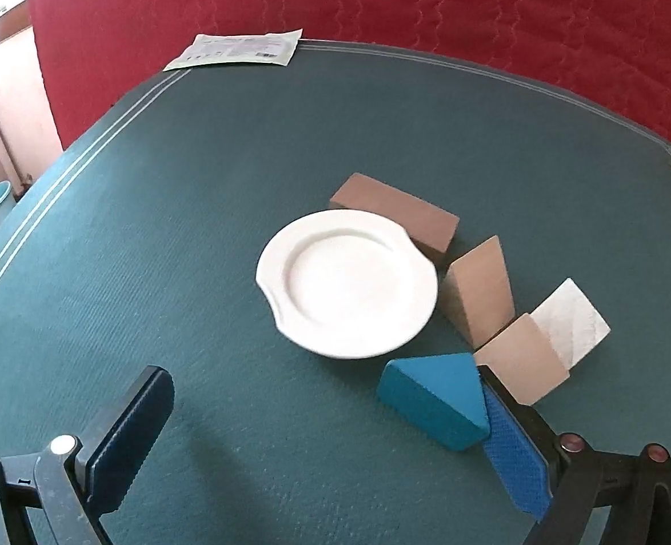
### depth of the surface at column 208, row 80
29.0cm

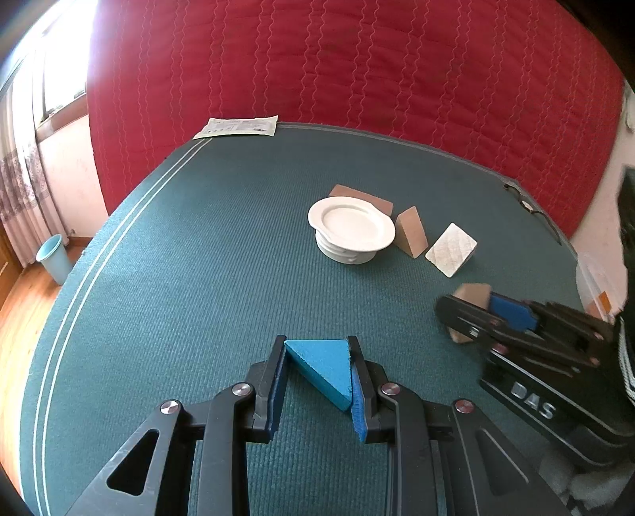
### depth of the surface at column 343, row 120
43.2cm

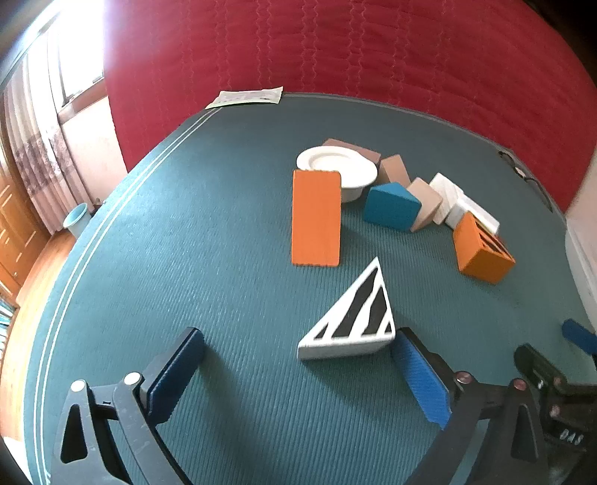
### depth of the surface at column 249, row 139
25.0cm

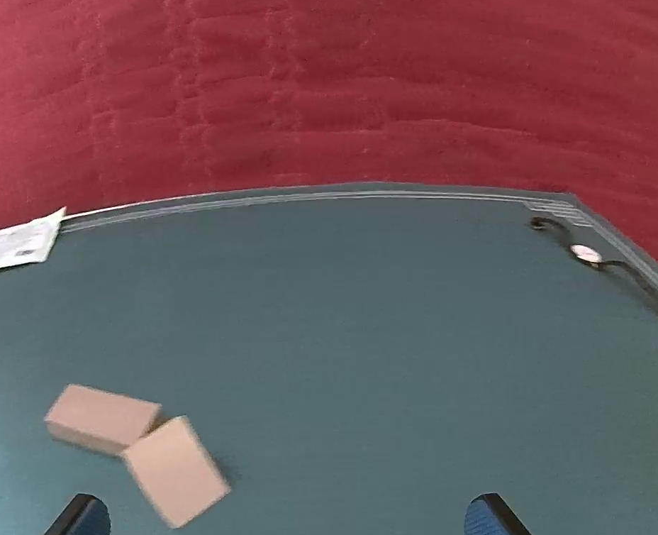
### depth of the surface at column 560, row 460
18.0cm

